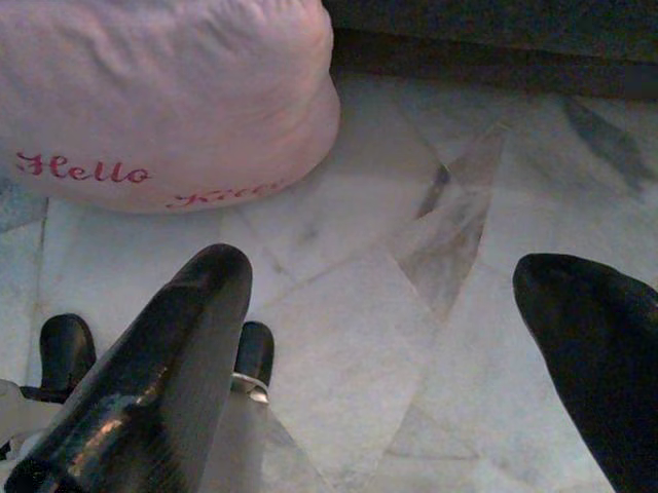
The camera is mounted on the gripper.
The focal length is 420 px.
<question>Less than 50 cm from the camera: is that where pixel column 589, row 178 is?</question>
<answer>No.</answer>
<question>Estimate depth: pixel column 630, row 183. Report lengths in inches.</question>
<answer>28 in.</answer>
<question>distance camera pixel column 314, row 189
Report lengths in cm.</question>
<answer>66 cm.</answer>
